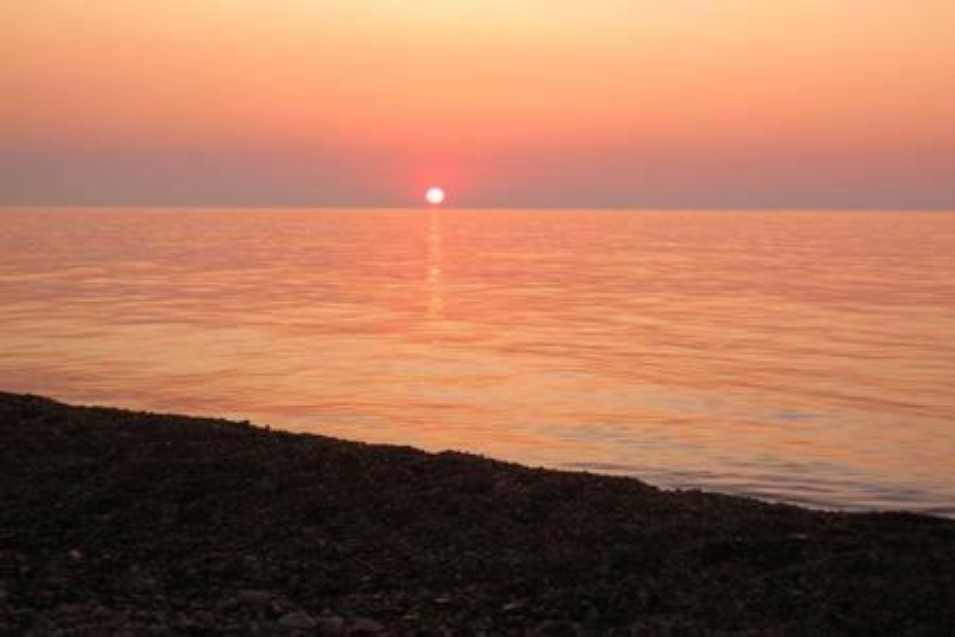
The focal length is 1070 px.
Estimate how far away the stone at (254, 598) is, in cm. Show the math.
Edges: (237, 597), (272, 599)
Real span ≈ 34.2 cm
Span in pixels = √((272 - 237)² + (599 - 597)²) = 35 px
Depth = focal length × real span / span in pixels = 1070 × 34.2 / 35 = 1045.5 cm
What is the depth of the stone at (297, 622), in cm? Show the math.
Edges: (278, 619), (316, 623)
Real span ≈ 35.5 cm
Span in pixels = √((316 - 278)² + (623 - 619)²) = 38 px
Depth = focal length × real span / span in pixels = 1070 × 35.5 / 38 = 999.6 cm
